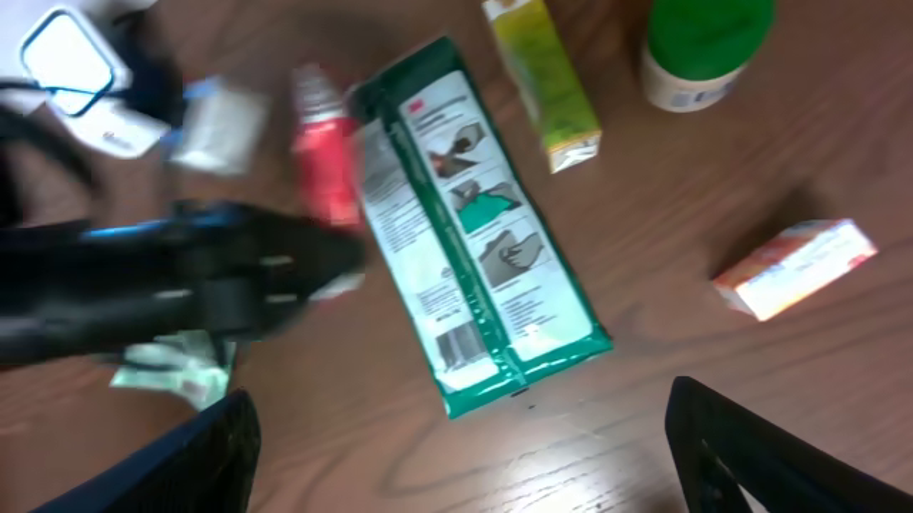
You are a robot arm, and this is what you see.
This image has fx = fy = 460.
If pixel rows were numbered from the bottom of the photo upward, which of the green pouch or the bottle at x=705, y=33 would sit on a higher-numbered row?

The bottle.

Taking the bottle at x=705, y=33 as zero, is the gripper's sideways error toward the camera's left or right?

Left.

Which way do you tap the green pouch, right or left in this view, to open the gap between it and the bottle at x=705, y=33?

Left.

Printing this photo line by line beginning at the top, would the bottle at x=705, y=33 start printing later than the green pouch?

No.

